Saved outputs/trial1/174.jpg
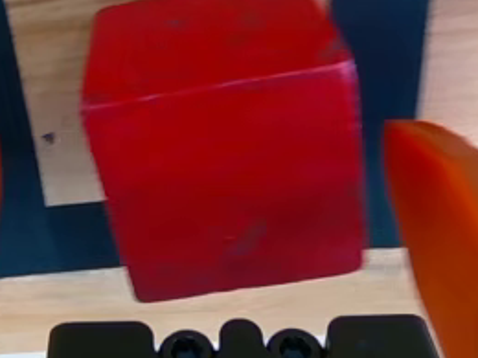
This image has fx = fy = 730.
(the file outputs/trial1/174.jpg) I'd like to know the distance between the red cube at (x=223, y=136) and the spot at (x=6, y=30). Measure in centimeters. 5.8cm.
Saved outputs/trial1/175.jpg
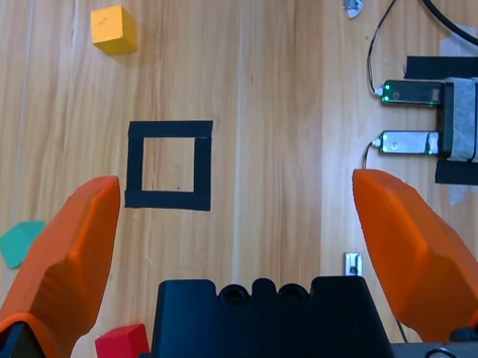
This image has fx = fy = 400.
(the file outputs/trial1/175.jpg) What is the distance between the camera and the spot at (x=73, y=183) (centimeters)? 47.3cm.
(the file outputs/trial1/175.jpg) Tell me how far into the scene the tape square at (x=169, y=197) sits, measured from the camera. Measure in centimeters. 45.0cm.
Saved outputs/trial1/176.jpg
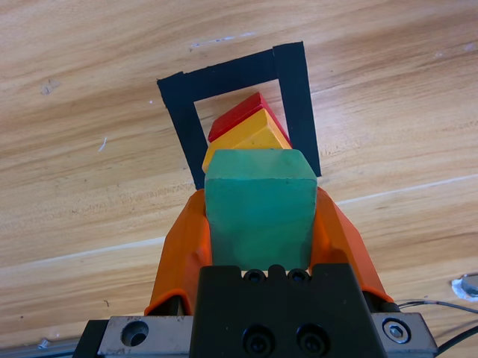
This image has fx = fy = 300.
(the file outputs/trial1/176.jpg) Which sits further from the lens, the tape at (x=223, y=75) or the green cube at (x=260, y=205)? The tape.
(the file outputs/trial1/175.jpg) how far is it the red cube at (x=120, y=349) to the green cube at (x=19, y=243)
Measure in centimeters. 16.6cm.
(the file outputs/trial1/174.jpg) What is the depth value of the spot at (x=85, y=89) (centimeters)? 10.5cm.
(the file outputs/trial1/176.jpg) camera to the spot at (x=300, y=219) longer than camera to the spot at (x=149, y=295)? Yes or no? No.
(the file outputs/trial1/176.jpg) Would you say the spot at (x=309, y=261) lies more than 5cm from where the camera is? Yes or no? Yes.
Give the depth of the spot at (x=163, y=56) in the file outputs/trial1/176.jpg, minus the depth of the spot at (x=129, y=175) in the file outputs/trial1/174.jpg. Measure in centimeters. 9.1cm.
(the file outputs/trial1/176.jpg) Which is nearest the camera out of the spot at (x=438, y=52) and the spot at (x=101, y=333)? The spot at (x=101, y=333).
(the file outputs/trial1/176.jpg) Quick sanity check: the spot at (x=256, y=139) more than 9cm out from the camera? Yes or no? Yes.
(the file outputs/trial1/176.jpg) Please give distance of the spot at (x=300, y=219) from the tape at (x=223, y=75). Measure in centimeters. 13.1cm.
